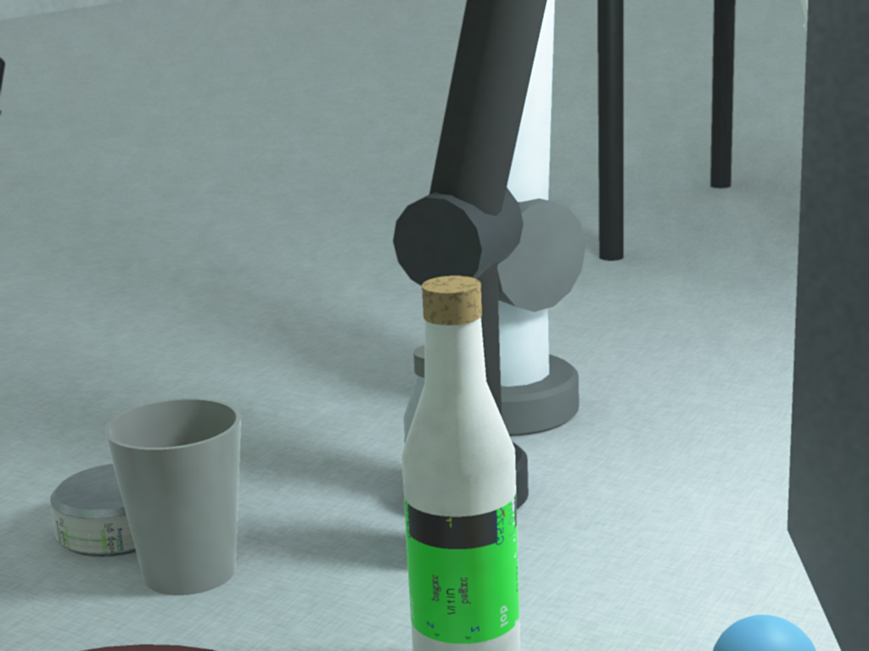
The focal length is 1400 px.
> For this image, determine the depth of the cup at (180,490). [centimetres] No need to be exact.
86 cm
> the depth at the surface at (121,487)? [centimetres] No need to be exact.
87 cm
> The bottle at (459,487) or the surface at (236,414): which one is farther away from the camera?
The surface at (236,414)
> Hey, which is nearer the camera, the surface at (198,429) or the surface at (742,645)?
The surface at (742,645)
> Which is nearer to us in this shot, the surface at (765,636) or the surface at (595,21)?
The surface at (765,636)
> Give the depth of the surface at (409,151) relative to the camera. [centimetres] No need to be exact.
222 cm
